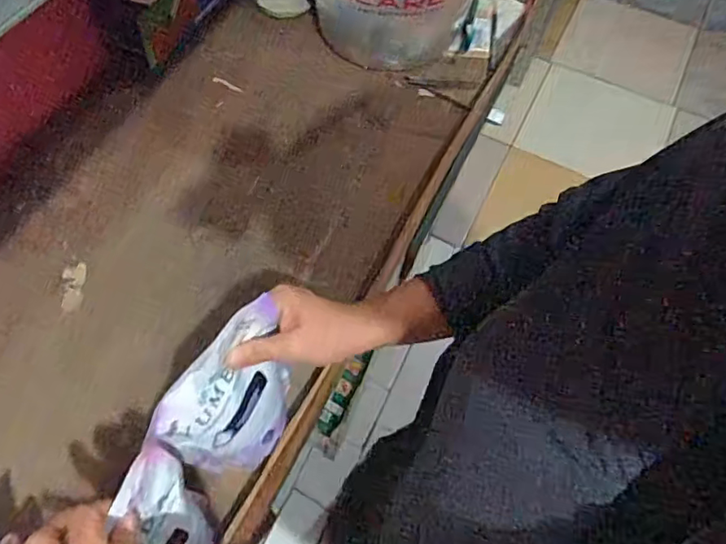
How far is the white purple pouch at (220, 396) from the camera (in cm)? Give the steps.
Opposite edges: (272, 298), (148, 438)
Physical size: about 15.5 cm
Size in the image = sqrt((272 - 148)^2 + (438 - 298)^2) = 187 px
Focal length: about 550 px
Depth = focal length * physical size / size in the image = 550 * 15.5 / 187 = 45.6 cm
